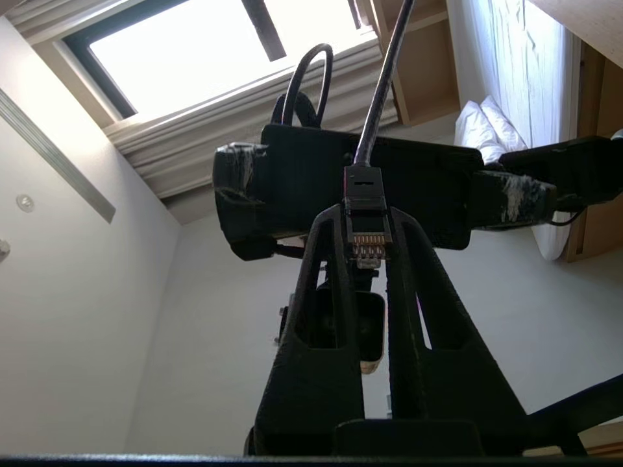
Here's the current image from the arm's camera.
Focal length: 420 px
Input: At what distance from the camera does the point at [563, 371] appear (m)? Number only.
Output: 1.73
Input: At what distance from the camera does the point at [238, 399] appear (m)? Number only.
Output: 2.24
Input: At what distance from the camera does the point at [16, 119] appear (m)? Number only.
Output: 2.24
Input: At what distance from the camera does the point at [513, 359] appear (m)? Number only.
Output: 1.84
Input: At what distance from the camera does the point at [257, 390] appear (m)? Number only.
Output: 2.22
